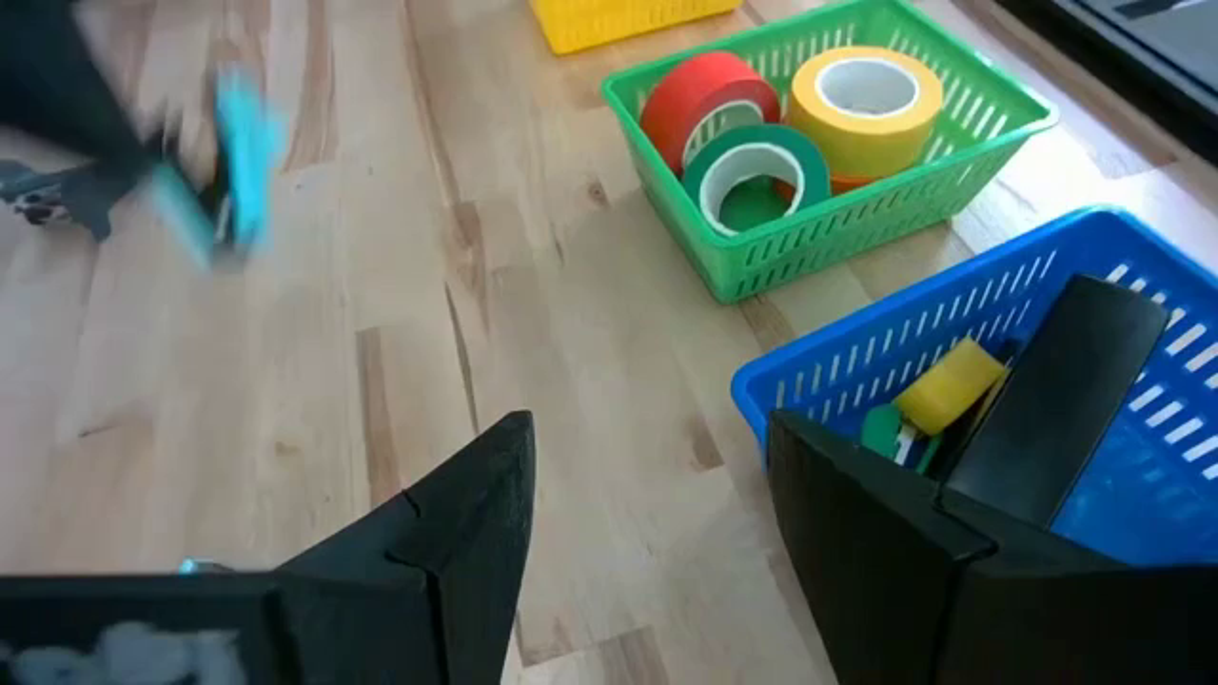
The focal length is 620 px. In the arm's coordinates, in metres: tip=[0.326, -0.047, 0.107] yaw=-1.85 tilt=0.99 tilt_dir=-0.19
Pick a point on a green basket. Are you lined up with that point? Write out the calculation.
Green basket: pixel (996, 113)
Going straight down, the gripper lands at: (684, 602)
Offset right in the picture ≈ 0.144 m
Offset up in the picture ≈ 0.177 m
Picture right, in the arm's axes = (cos(yaw), sin(yaw)) = (cos(-1.85), sin(-1.85)) = (-0.276, -0.961)
Picture up, in the arm's axes = (-sin(yaw), cos(yaw)) = (0.961, -0.276)
Move = offset right · picture right + offset up · picture up = 0.144 · (-0.276, -0.961) + 0.177 · (0.961, -0.276) = (0.130, -0.187) m
New position = tip + move = (0.326, -0.047) + (0.130, -0.187) = (0.456, -0.234) m
Distance to move = √(0.130² + (-0.187)²) = 0.228 m
Lined up (within 0.02 m)? 0.228 ≥ 0.02, so no
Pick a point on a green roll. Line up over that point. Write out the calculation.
Green roll: pixel (764, 151)
Going straight down, the gripper lands at: (684, 602)
Offset right in the picture ≈ 0.047 m
Offset up in the picture ≈ 0.165 m
Picture right, in the arm's axes = (cos(yaw), sin(yaw)) = (cos(-1.85), sin(-1.85)) = (-0.276, -0.961)
Picture up, in the arm's axes = (-sin(yaw), cos(yaw)) = (0.961, -0.276)
Move = offset right · picture right + offset up · picture up = 0.047 · (-0.276, -0.961) + 0.165 · (0.961, -0.276) = (0.146, -0.091) m
New position = tip + move = (0.326, -0.047) + (0.146, -0.091) = (0.472, -0.138) m
Distance to move = √(0.146² + (-0.091)²) = 0.172 m
Lined up already (within 0.02 m)? 0.172 ≥ 0.02, so no
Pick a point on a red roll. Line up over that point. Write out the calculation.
Red roll: pixel (712, 84)
Going straight down, the gripper lands at: (684, 602)
Offset right in the picture ≈ 0.028 m
Offset up in the picture ≈ 0.186 m
Picture right, in the arm's axes = (cos(yaw), sin(yaw)) = (cos(-1.85), sin(-1.85)) = (-0.276, -0.961)
Picture up, in the arm's axes = (-sin(yaw), cos(yaw)) = (0.961, -0.276)
Move = offset right · picture right + offset up · picture up = 0.028 · (-0.276, -0.961) + 0.186 · (0.961, -0.276) = (0.171, -0.078) m
New position = tip + move = (0.326, -0.047) + (0.171, -0.078) = (0.497, -0.125) m
Distance to move = √(0.171² + (-0.078)²) = 0.188 m
Lined up already (within 0.02 m)? 0.188 ≥ 0.02, so no
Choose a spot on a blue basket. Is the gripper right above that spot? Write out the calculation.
Blue basket: pixel (1139, 512)
Going straight down, the gripper lands at: (684, 602)
Offset right in the picture ≈ 0.152 m
Offset up in the picture ≈ 0.023 m
Picture right, in the arm's axes = (cos(yaw), sin(yaw)) = (cos(-1.85), sin(-1.85)) = (-0.276, -0.961)
Picture up, in the arm's axes = (-sin(yaw), cos(yaw)) = (0.961, -0.276)
Move = offset right · picture right + offset up · picture up = 0.152 · (-0.276, -0.961) + 0.023 · (0.961, -0.276) = (-0.020, -0.152) m
New position = tip + move = (0.326, -0.047) + (-0.020, -0.152) = (0.306, -0.199) m
Distance to move = √((-0.020)² + (-0.152)²) = 0.153 m
Lined up (within 0.02 m)? 0.153 ≥ 0.02, so no
